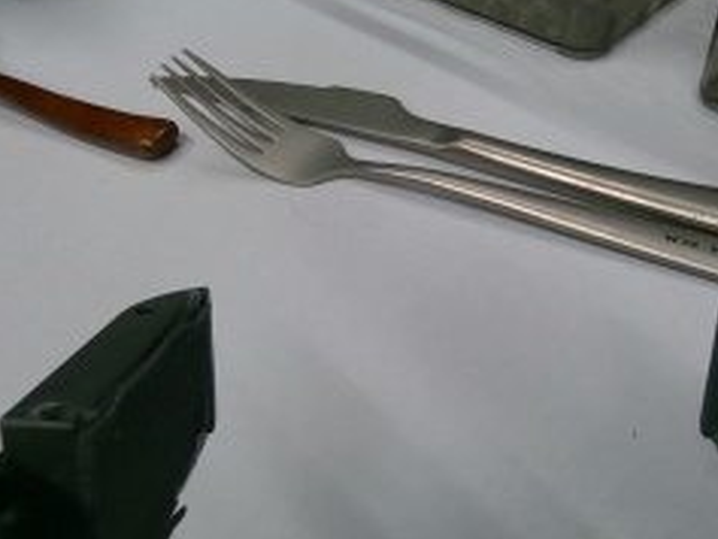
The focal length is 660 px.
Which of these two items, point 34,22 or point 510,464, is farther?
point 34,22

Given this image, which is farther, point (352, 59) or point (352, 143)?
point (352, 59)

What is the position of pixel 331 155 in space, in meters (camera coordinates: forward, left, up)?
(0.201, 0.008, 0.034)

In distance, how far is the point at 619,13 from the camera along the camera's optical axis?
0.214 metres

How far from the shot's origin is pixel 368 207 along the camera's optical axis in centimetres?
18.9

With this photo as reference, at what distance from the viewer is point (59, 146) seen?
233 mm

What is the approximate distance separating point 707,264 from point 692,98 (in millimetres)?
71

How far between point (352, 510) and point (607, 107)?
14.5 centimetres

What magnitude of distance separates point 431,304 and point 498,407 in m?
0.032

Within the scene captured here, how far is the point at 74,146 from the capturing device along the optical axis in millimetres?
232

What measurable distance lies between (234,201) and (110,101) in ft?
0.272

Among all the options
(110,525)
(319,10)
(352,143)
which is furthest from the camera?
(319,10)

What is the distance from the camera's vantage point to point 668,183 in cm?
17.1

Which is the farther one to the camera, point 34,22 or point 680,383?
point 34,22

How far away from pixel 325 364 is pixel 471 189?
0.214 ft

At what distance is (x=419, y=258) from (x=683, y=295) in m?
0.065

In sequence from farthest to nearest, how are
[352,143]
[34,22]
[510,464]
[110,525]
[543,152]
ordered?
[34,22], [352,143], [543,152], [510,464], [110,525]

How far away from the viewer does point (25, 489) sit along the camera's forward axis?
0.064 meters

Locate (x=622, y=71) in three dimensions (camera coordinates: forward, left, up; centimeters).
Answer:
(21.4, -8.7, 6.6)

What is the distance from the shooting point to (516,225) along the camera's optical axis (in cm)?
17.5

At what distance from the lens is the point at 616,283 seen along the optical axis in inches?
6.19

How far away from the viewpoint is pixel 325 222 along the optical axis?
7.39 inches

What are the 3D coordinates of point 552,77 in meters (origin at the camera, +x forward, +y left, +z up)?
(0.217, -0.065, 0.064)
